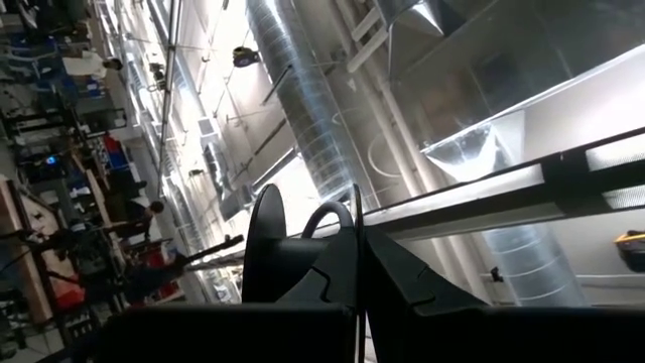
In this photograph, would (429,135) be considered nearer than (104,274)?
Yes

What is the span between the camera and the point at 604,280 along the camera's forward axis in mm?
1566

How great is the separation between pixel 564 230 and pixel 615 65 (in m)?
0.916

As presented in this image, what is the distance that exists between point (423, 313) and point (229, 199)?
18.091 ft

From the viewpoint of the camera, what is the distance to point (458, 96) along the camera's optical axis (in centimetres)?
152.2

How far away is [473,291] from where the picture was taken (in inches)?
91.54

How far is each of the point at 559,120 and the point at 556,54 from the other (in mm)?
518

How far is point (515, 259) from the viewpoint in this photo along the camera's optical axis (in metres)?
1.507

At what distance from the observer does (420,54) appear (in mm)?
1605

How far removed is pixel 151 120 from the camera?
5131 mm

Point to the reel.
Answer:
[275,243]

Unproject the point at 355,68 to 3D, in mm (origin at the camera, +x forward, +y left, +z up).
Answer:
(2610, -247, 930)

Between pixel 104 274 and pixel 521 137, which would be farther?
pixel 104 274

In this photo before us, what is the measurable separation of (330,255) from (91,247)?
317.4 cm

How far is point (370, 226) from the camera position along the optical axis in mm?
1920

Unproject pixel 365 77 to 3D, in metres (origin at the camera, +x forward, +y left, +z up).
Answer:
(2.631, -0.330, 0.864)

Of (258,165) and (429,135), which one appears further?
(258,165)

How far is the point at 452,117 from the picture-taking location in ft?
5.237
